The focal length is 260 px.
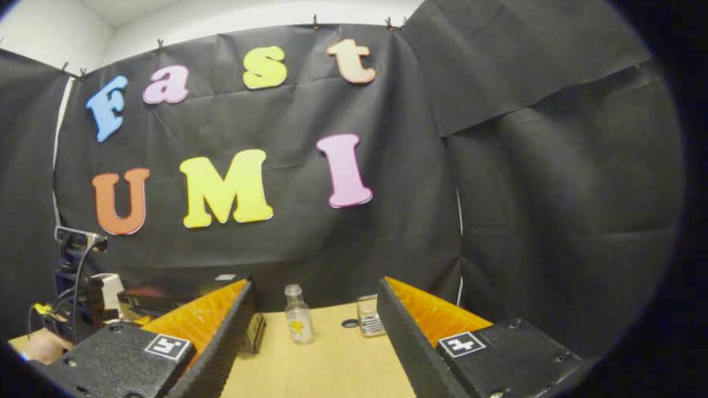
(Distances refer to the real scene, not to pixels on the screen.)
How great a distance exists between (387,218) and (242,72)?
926mm

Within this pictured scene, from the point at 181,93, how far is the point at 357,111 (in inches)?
30.26

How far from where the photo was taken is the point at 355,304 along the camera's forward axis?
2.566 feet

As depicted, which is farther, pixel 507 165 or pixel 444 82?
pixel 444 82

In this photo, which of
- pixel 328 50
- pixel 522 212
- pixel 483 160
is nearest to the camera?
pixel 522 212

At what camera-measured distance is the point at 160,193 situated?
746mm

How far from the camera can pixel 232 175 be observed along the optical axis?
84.5cm

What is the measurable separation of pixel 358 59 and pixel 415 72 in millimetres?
279

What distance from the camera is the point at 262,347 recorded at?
1.679ft

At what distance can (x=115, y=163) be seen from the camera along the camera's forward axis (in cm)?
66.5

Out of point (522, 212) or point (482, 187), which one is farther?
point (482, 187)

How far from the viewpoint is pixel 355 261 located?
920 millimetres

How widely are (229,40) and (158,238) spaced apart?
1.068 m

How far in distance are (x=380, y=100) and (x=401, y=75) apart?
0.206 meters

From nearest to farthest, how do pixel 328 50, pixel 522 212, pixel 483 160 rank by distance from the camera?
pixel 522 212 → pixel 483 160 → pixel 328 50

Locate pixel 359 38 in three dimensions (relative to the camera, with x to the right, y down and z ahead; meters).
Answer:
(0.070, -0.900, 1.008)

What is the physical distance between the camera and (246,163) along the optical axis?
86.2cm

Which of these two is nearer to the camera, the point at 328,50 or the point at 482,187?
the point at 482,187

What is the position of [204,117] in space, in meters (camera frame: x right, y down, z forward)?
(-0.589, -0.370, 0.822)

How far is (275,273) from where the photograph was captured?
2.798 ft

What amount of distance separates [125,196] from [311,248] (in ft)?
2.622

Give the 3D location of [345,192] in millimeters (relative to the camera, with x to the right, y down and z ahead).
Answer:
(-30, -26, 926)

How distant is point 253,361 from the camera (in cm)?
43.8
